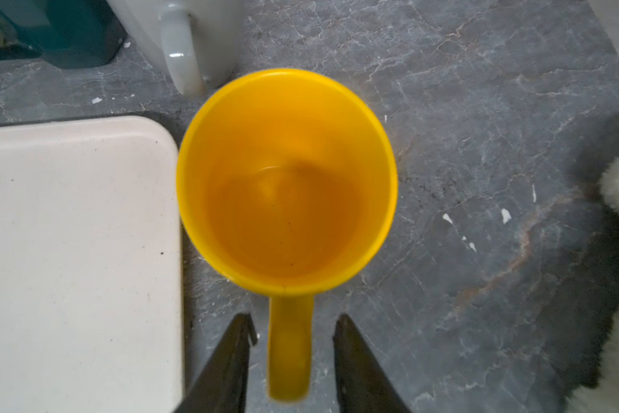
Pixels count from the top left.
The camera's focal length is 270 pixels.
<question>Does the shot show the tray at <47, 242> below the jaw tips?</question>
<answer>no</answer>
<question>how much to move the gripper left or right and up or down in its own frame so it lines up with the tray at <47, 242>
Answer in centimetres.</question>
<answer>left by 15.9 cm, down by 2.7 cm</answer>
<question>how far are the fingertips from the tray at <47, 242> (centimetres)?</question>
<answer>approx 17.6 cm</answer>
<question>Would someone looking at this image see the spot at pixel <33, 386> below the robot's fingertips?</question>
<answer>yes</answer>
